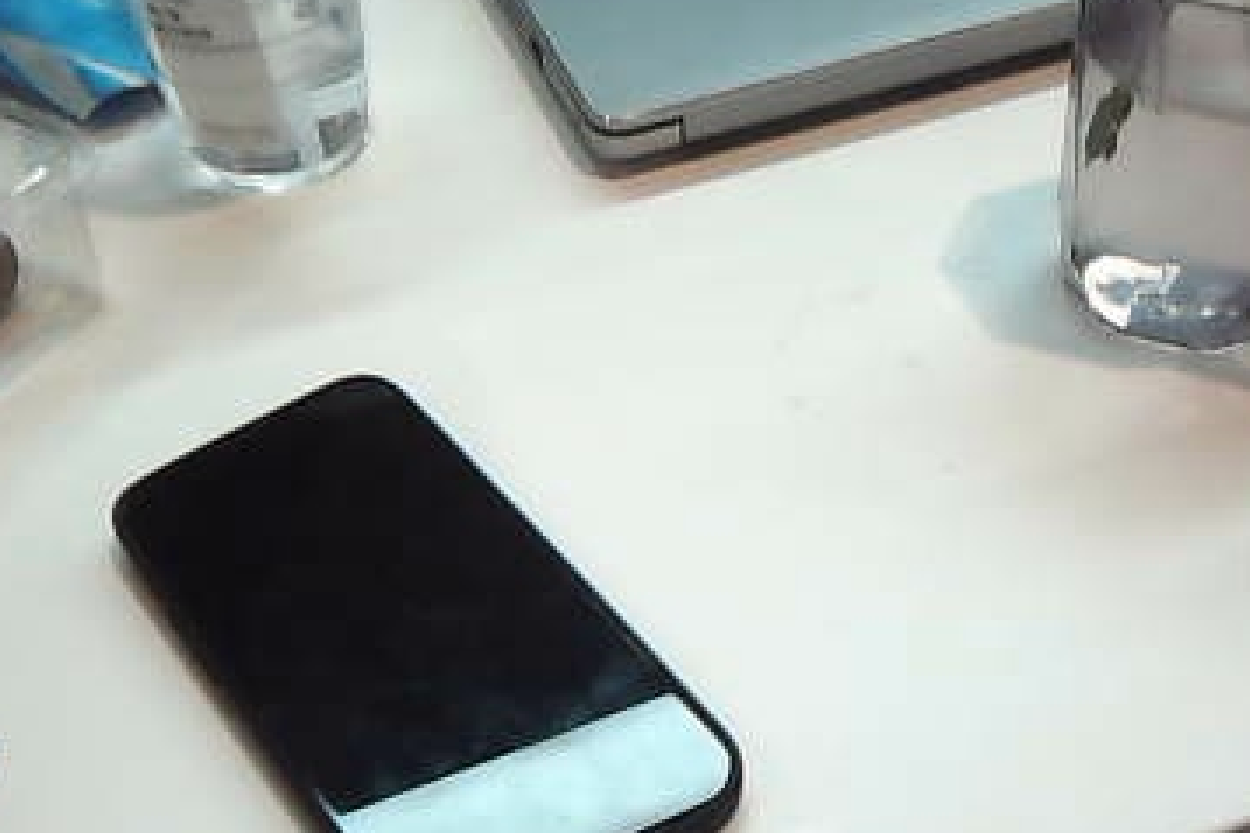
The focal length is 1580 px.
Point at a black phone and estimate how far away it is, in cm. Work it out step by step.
Pixel: (481, 740)
Endpoints: (274, 765), (560, 557)
Apparent size = √((560 - 274)² + (765 - 557)²) = 354 px
Actual size ≈ 8.1 cm
Distance from the camera = focal length × actual size / apparent size = 1580 × 8.1 / 354 = 36.2 cm
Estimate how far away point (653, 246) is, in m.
0.468
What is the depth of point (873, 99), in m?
0.511
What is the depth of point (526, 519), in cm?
38.4
